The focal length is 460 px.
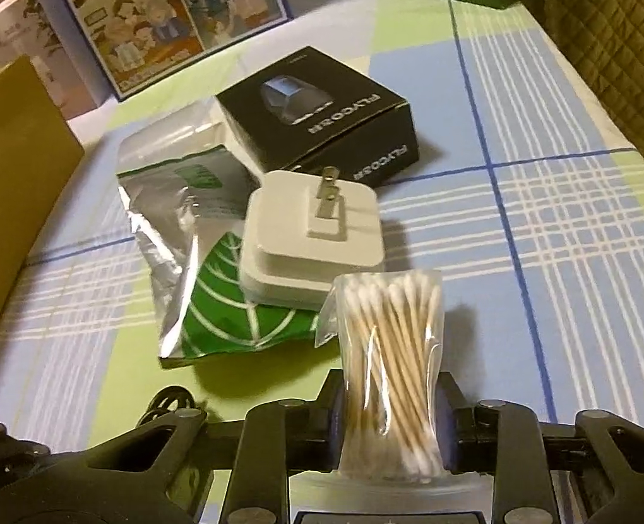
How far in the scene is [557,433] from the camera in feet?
0.267

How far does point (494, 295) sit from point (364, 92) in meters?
0.136

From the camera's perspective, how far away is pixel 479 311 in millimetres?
198

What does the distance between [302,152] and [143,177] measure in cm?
12.3

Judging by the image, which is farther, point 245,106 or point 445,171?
point 245,106

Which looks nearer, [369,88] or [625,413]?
[625,413]

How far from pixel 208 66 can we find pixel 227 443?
47.3cm

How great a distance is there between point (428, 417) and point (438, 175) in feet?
0.552

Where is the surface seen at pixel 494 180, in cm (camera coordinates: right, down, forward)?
(9.4, -4.5, 24.6)

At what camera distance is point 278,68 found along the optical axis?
1.026 ft

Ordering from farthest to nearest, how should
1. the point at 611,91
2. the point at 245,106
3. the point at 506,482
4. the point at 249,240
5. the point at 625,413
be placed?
the point at 611,91, the point at 245,106, the point at 249,240, the point at 625,413, the point at 506,482

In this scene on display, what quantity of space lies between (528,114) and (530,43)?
108mm

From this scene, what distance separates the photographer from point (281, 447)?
0.258 feet

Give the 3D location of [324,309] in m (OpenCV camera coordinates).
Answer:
(0.001, 0.016, 0.163)

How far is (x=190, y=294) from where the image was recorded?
0.205m

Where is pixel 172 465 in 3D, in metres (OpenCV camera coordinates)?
(-0.026, 0.034, 0.071)

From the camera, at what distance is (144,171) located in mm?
305

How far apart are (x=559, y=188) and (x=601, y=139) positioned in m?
0.054

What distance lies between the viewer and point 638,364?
155 millimetres

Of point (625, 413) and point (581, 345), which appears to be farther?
point (581, 345)

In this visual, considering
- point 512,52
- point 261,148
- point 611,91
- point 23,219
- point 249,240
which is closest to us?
point 249,240

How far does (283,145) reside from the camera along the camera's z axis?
0.810 ft

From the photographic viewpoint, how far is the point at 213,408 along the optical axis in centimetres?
20.9
